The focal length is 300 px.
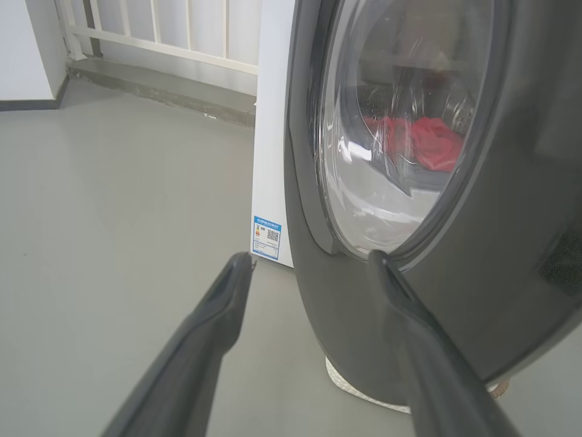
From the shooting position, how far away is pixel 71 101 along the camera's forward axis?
153.6 centimetres

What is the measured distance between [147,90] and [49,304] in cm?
133.4

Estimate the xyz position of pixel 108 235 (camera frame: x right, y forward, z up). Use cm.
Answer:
(-46.9, 77.9, -4.4)

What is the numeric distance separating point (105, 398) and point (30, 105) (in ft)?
4.91

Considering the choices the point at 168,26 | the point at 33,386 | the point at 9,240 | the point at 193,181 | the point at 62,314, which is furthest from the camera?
the point at 168,26

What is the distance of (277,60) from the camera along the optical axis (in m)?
0.48

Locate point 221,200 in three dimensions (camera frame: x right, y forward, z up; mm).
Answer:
(-219, 960, 54)

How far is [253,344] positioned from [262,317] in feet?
0.21

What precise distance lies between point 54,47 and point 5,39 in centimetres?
24.9

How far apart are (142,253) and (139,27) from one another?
1404 millimetres

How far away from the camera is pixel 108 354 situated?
1.735ft

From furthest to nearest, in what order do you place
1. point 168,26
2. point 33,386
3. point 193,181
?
point 168,26 > point 193,181 > point 33,386

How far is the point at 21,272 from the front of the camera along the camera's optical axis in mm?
657

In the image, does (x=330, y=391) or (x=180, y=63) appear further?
(x=180, y=63)

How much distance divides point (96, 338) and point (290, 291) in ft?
1.28

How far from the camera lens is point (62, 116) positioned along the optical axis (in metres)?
1.38

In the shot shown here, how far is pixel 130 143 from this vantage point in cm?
121.6

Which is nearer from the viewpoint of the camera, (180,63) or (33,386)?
(33,386)

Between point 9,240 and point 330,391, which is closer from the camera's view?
point 330,391

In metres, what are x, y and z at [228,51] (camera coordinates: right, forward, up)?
(-0.304, 1.489, 0.812)

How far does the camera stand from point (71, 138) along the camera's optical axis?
1203 mm

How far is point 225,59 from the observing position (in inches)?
59.19

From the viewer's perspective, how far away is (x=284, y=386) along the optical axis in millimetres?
511
